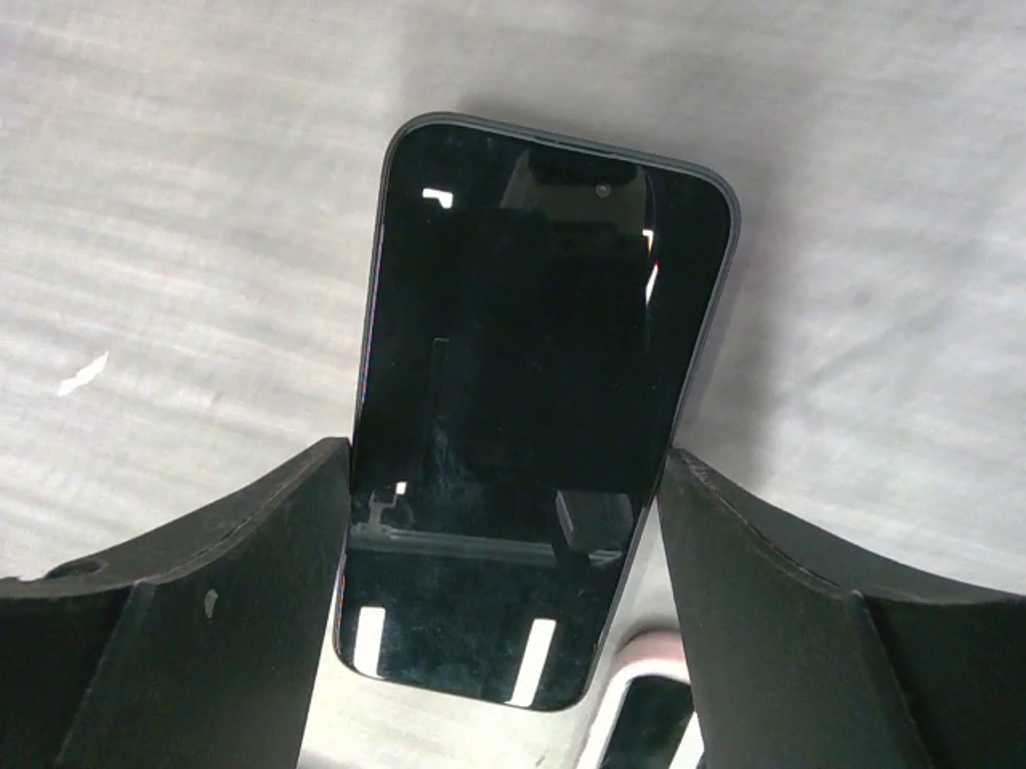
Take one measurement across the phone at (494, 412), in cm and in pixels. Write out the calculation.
Actual size ≈ 7.0 cm
Endpoints: (359, 384), (667, 449)
Apparent size = √((667 − 359)² + (449 − 384)²) = 315 px
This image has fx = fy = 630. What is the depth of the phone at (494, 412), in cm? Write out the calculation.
Distance from the camera = focal length × actual size / apparent size = 630 × 7.0 / 315 = 14.0 cm
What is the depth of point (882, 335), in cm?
12.9
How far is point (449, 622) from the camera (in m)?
0.158
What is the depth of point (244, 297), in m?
0.162
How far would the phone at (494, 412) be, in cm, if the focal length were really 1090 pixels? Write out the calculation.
Distance from the camera = focal length × actual size / apparent size = 1090 × 7.0 / 315 = 24.2 cm
